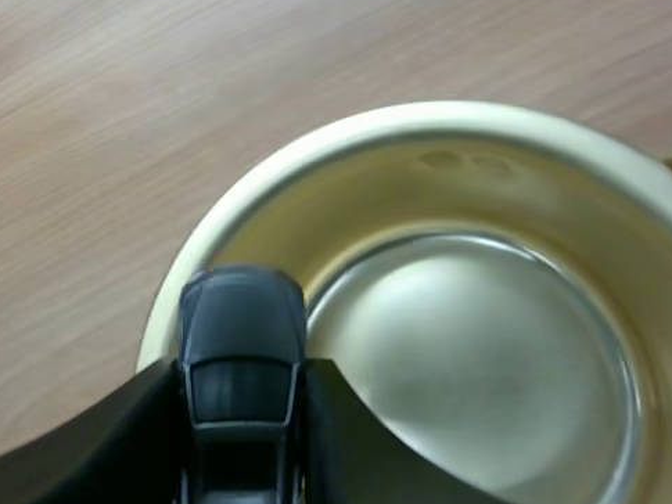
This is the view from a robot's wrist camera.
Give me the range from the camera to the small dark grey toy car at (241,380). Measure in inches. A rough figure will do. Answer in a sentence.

The z-distance from the camera to the small dark grey toy car at (241,380) is 4 in.

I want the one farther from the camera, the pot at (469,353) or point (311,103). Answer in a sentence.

Of the pot at (469,353) and point (311,103), the one with the larger depth is point (311,103).

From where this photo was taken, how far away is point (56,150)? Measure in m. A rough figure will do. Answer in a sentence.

In this image, the depth of point (56,150) is roughly 0.26 m.

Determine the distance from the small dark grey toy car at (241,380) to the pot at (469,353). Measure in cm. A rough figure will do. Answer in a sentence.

As the crow flies, the small dark grey toy car at (241,380) to the pot at (469,353) is 10 cm.

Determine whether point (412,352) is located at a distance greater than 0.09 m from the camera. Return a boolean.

true

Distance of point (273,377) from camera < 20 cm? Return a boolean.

true

